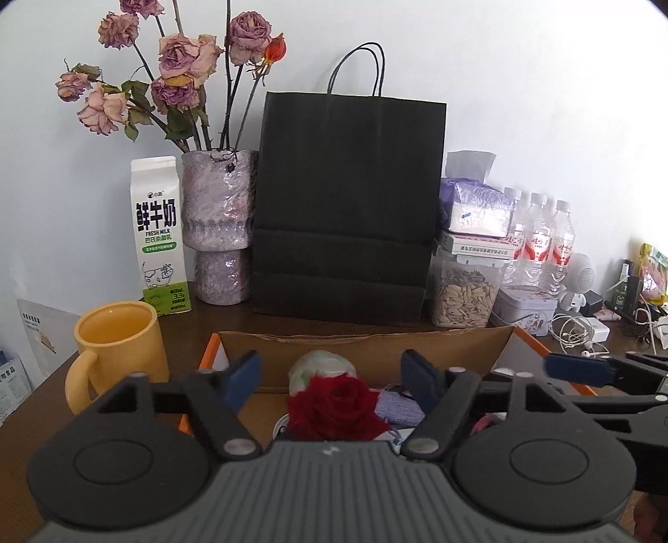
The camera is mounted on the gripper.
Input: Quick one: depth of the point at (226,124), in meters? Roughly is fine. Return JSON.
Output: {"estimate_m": 0.37}
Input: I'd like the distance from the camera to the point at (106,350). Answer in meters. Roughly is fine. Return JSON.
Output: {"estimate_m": 0.22}
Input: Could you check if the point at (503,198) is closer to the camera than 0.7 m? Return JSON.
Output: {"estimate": true}
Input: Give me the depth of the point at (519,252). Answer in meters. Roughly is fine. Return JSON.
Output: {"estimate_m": 0.47}
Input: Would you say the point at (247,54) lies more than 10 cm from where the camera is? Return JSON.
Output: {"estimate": true}
